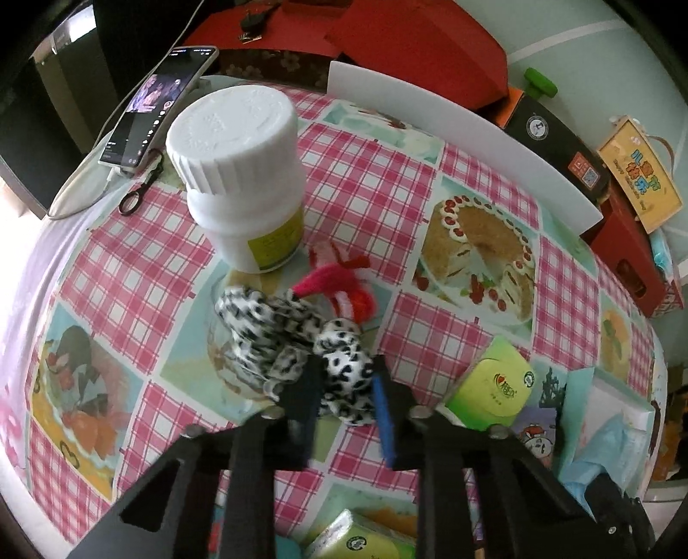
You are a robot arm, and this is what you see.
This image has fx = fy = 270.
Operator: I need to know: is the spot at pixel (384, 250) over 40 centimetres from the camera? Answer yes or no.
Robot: No
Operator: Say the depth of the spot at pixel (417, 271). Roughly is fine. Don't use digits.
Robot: Eighteen centimetres
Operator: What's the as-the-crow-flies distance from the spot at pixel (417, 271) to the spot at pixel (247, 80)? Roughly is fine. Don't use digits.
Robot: Thirty centimetres
